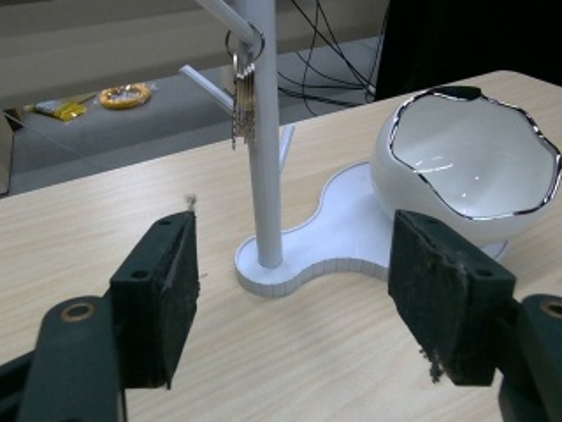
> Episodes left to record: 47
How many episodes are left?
47 episodes
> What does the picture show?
A robot gripper's view of a white stand holding a set of keys and a white bowl on a wooden table.
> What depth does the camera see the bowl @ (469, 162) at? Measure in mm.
346
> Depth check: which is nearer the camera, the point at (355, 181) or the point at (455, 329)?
point at (455, 329)
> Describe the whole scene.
A dark two-fingered gripper reaches over a light wooden table toward a white stand with a wavy base. Keys hang from one of the stand's arms, and a white bowl with a shiny, wavy rim sits tilted on the base. Behind the table are black cables, a yellow packet and an orange-yellow ring-shaped item on a grey surface.
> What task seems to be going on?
The gripper seems to be hanging keys on the stand or taking them off it.
